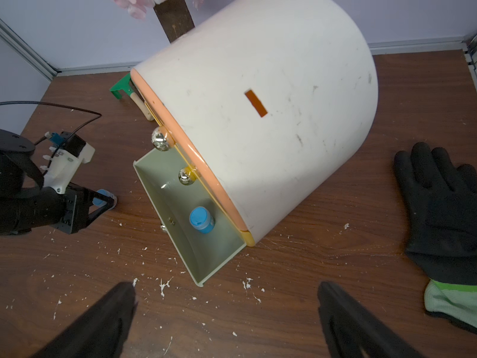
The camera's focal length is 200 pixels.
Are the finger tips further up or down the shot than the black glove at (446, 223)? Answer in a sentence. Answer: The finger tips are further down in the shot.
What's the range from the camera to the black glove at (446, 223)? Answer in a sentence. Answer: The camera sees the black glove at (446, 223) at a depth of 28.6 centimetres.
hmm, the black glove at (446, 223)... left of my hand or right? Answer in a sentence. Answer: Aligning the TCP with the black glove at (446, 223) requires a shift to the right.
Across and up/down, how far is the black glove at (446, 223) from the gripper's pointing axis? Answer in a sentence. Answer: Move the gripper 32.8 centimetres to the right and 9.1 centimetres down.
